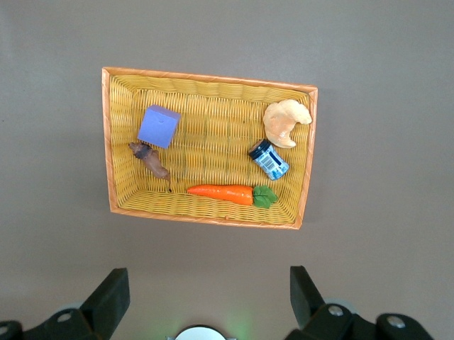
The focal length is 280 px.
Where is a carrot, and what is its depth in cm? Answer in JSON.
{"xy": [260, 196], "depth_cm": 57.2}
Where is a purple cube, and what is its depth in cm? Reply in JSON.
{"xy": [159, 122], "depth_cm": 50.8}
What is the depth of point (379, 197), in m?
0.605
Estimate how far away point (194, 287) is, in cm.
66.6
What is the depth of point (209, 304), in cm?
67.7
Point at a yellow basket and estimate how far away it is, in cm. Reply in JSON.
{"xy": [221, 109], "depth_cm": 56.2}
